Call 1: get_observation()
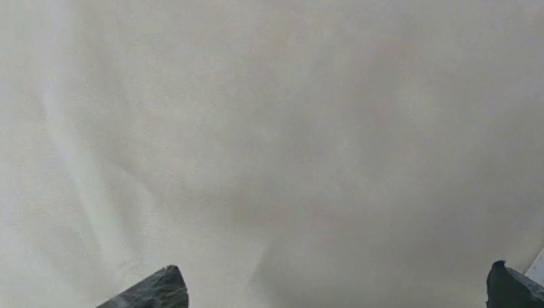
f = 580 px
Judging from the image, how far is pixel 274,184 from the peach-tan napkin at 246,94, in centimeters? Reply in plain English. Measured in 3D, the distance from pixel 274,184 to the peach-tan napkin at 246,94 is 3.1 cm.
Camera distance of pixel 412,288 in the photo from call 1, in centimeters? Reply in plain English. Pixel 412,288 in the photo from call 1 sits 16.8 cm from the camera.
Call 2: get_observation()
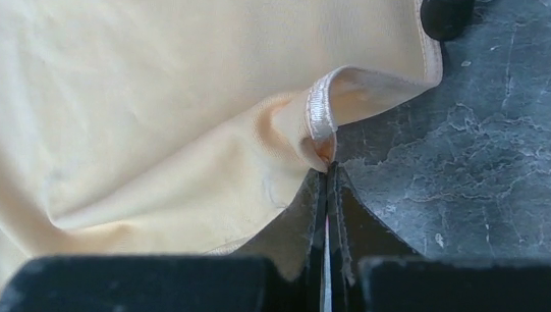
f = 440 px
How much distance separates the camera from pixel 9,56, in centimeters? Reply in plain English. From the look of it, pixel 9,56 is 31.5 cm from the camera.
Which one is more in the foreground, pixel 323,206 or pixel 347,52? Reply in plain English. Between pixel 323,206 and pixel 347,52, the one closer to the camera is pixel 323,206.
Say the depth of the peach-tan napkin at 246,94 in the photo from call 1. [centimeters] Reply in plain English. The peach-tan napkin at 246,94 in the photo from call 1 has a depth from the camera of 19.2 cm.
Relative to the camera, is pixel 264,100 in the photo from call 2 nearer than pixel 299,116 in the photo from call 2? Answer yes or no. No
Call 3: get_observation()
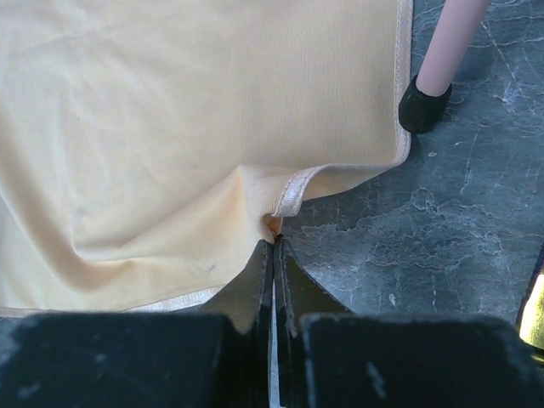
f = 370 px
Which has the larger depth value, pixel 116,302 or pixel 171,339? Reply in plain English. Checking pixel 116,302 against pixel 171,339, the farther from the camera turns out to be pixel 116,302.
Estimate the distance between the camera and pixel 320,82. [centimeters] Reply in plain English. In this image, the depth of pixel 320,82 is roughly 20.2 cm.
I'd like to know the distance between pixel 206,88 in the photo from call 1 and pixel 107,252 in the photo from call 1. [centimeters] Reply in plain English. A straight line from pixel 206,88 in the photo from call 1 to pixel 107,252 in the photo from call 1 would be 6.6 cm long.
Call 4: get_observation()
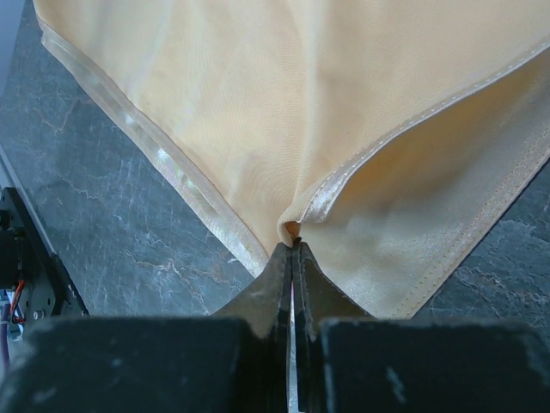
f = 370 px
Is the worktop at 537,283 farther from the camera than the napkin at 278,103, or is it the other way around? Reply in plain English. Between the worktop at 537,283 and the napkin at 278,103, the object deeper in the scene is the napkin.
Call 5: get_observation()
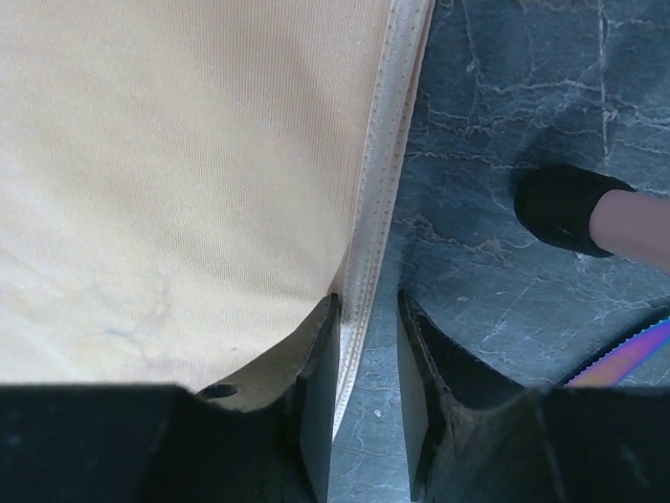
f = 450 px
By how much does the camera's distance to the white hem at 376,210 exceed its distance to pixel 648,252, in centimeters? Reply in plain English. The front-to-back separation from pixel 648,252 back to the white hem at 376,210 is 4.6 cm.
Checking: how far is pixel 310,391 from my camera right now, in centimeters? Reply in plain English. From the look of it, pixel 310,391 is 7.7 cm from the camera.
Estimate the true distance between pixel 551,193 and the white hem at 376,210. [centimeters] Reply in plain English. The real-world distance between pixel 551,193 and the white hem at 376,210 is approximately 4.7 cm.
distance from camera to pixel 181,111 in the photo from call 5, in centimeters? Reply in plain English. The camera sees pixel 181,111 in the photo from call 5 at a depth of 11.5 cm.
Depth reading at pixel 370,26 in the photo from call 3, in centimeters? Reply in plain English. From the look of it, pixel 370,26 in the photo from call 3 is 19.0 cm from the camera.
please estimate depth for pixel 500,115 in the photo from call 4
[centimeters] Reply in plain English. Pixel 500,115 in the photo from call 4 sits 13.3 cm from the camera.
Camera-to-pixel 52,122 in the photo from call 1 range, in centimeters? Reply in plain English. Looking through the camera, pixel 52,122 in the photo from call 1 is about 21.7 cm away.
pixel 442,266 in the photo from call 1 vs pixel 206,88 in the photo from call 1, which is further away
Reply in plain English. Depth comparison of pixel 442,266 in the photo from call 1 and pixel 206,88 in the photo from call 1: the farther is pixel 206,88 in the photo from call 1.
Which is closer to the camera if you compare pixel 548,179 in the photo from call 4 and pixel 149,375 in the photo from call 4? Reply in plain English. Checking pixel 548,179 in the photo from call 4 against pixel 149,375 in the photo from call 4, the one with less depth is pixel 149,375 in the photo from call 4.
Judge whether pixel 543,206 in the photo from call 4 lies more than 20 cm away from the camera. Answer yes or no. No
